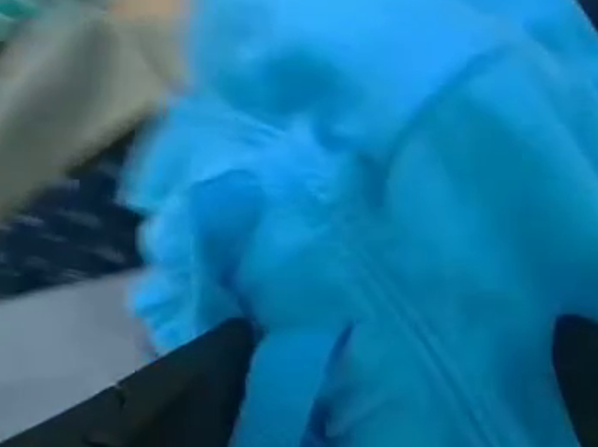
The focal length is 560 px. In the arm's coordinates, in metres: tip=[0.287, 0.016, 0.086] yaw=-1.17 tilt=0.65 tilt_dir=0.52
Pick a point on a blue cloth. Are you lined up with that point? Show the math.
Blue cloth: pixel (460, 226)
Where the gripper would land, going straight down: (411, 345)
Gap right in the image ≈ 0.010 m
Gap up in the image ≈ 0.020 m
Image right, in the arm's axes = (cos(yaw), sin(yaw)) = (cos(-1.17), sin(-1.17)) = (0.390, -0.921)
Image up, in the arm's axes = (-sin(yaw), cos(yaw)) = (0.921, 0.390)
Move = gap right × image right + gap up × image up = 0.010 × (0.390, -0.921) + 0.020 × (0.921, 0.390) = (0.022, -0.001) m
New position = tip + move = (0.287, 0.016) + (0.022, -0.001) = (0.309, 0.015) m
Distance to move = √(0.022² + (-0.001)²) = 0.022 m
Lined up (within 0.02 m)? 0.022 ≥ 0.02, so no
